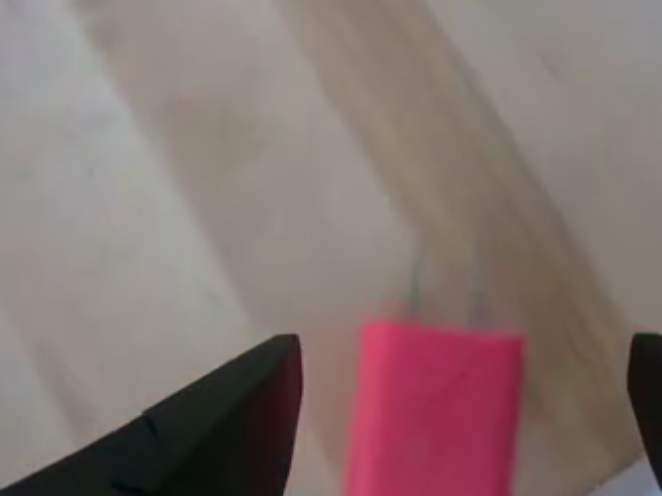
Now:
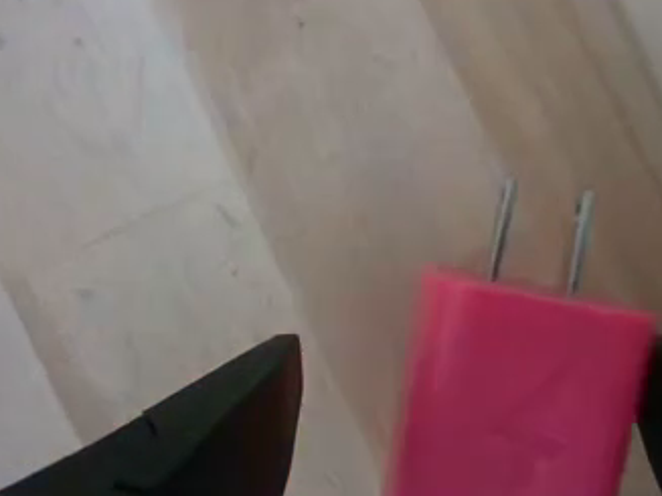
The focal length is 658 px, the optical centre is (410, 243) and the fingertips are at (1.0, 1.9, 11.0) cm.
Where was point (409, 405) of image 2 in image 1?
[357, 421]
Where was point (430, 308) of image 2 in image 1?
[365, 348]
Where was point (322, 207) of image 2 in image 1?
[283, 283]
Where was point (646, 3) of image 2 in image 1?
[512, 105]
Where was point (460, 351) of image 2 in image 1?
[389, 377]
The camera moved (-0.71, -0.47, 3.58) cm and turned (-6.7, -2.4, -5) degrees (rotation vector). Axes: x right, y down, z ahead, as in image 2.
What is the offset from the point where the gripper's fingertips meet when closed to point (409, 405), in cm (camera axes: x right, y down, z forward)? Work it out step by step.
In image 1: (357, 421)
Lens distortion: small
Corrected for the turn = (357, 421) rotated by (6.7, 2.4, 5) degrees = (374, 336)
Parallax in y = 336 − 405 = -69 px
Pixels from centre = 336 − 243 = 93 px
Depth = (focal length × move down − pixels from centre × move ahead) / parallax = (658 × (-0.47) − 93 × 3.58) / (-69) = (-309.26 − 332.94) / (-69) = -642.2 / (-69) = 9.3 cm
Right of the camera = (x − centre x) × depth / focal length = (409 − 410) × 9.3 / 658 = 0.0 cm
Down from the camera = (y − centre y) × depth / focal length = (405 − 243) × 9.3 / 658 = 2.3 cm
Offset = (right, down, depth) − fingertips = (0.0, 2.3, 9.3) − (1.0, 1.9, 11.0) = (-1.0, 0.4, -1.7) cm
Would the fingertips close on that exact spot? yes
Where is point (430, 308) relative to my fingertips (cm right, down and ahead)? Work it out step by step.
In image 1: (365, 348)
Lens distortion: small
Corrected for the turn = (365, 348) rotated by (6.7, 2.4, 5) degrees = (387, 267)
Parallax in x = 387 − 430 = -43 px
Pixels from centre = 387 − 410 = -23 px
Depth = (focal length × move right − pixels from centre × move ahead) / parallax = (658 × (-0.71) − (-23) × 3.58) / (-43) = (-467.18 − (-82.34)) / (-43) = -384.84 / (-43) = 8.9 cm
Right of the camera = (x − centre x) × depth / focal length = (430 − 410) × 8.9 / 658 = 0.3 cm
Down from the camera = (y − centre y) × depth / focal length = (308 − 243) × 8.9 / 658 = 0.9 cm
Offset = (right, down, depth) − fingertips = (0.3, 0.9, 8.9) − (1.0, 1.9, 11.0) = (-0.7, -1.0, -2.1) cm
Would the fingertips close on that exact spot? maybe
